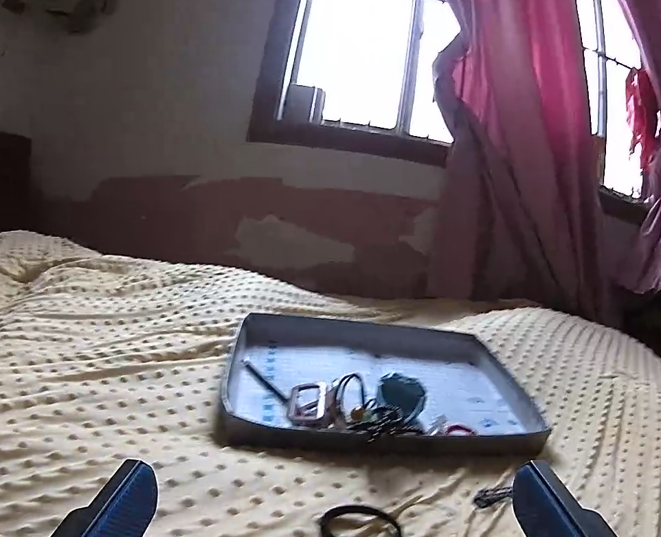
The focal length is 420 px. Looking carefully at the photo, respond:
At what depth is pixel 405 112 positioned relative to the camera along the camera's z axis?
141.5 centimetres

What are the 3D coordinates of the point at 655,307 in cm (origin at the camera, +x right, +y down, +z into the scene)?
(109.9, 7.6, 111.9)

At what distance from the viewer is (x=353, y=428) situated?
0.357 metres

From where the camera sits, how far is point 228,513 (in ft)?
0.785

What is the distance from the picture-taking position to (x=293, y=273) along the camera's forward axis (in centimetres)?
134.8

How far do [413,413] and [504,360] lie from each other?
25.3 centimetres

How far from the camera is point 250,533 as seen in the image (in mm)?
221

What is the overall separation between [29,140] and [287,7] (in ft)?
3.434

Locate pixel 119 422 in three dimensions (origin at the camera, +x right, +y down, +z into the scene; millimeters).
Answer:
(-186, 127, 316)

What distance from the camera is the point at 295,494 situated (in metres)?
0.276

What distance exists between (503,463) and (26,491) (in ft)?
1.377

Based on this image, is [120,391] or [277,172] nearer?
[120,391]

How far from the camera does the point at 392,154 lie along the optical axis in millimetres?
1318

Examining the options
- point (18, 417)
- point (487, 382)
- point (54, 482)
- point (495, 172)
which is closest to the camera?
point (54, 482)

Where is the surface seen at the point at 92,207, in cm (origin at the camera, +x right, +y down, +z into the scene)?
(-84.8, -25.3, 134.0)

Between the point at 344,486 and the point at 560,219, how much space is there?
3.865ft

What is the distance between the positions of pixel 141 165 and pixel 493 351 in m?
1.262

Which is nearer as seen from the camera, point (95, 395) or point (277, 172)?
point (95, 395)

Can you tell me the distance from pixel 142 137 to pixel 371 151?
77.8 cm

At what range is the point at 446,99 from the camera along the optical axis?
4.304ft

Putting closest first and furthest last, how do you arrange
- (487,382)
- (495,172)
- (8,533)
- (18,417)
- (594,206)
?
(8,533)
(18,417)
(487,382)
(594,206)
(495,172)

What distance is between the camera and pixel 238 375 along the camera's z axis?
18.34 inches

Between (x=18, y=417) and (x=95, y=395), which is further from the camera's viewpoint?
(x=95, y=395)
